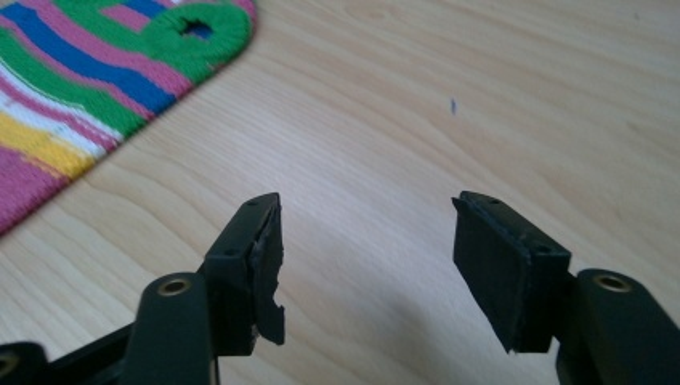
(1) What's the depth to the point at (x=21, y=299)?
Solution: 14.0 cm.
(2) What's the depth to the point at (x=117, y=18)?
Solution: 22.6 cm.
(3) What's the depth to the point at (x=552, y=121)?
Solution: 17.8 cm.
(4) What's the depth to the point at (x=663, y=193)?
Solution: 15.6 cm.
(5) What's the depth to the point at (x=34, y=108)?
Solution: 18.7 cm.
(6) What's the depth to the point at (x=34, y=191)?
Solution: 16.2 cm.
